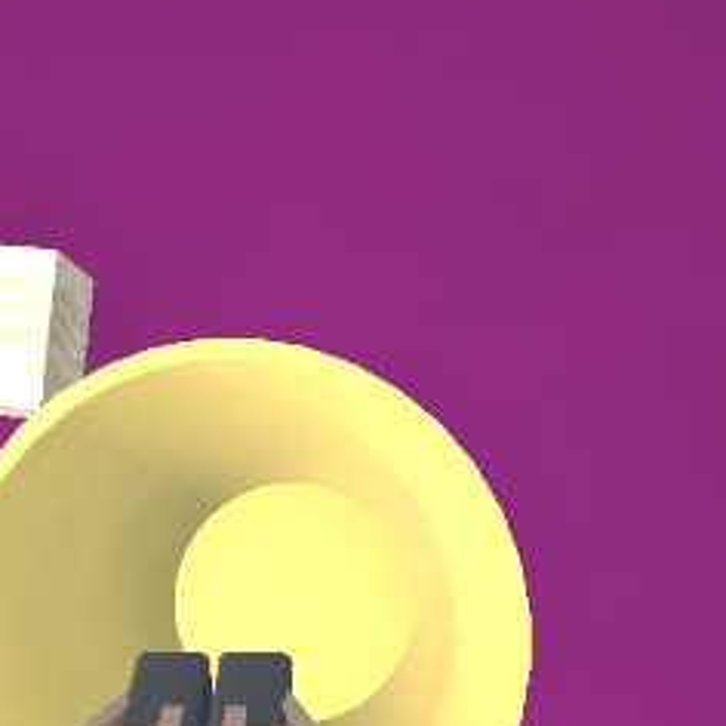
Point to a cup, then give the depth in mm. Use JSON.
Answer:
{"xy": [241, 555], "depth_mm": 207}

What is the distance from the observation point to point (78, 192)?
0.231 m

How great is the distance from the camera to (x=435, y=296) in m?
0.221

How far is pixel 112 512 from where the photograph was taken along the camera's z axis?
0.552 feet

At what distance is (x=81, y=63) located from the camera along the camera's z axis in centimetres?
23.7

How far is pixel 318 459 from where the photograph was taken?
7.33 inches

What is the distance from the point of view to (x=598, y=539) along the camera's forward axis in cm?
20.7

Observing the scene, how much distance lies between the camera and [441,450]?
131 mm

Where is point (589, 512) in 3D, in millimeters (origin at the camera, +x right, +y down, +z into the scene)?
(53, 36, 209)

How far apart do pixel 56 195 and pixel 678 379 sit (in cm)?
15.6

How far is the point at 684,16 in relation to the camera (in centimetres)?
23.1

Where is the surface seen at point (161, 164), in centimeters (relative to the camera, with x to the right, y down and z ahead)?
(-4.9, -4.7, 23.1)
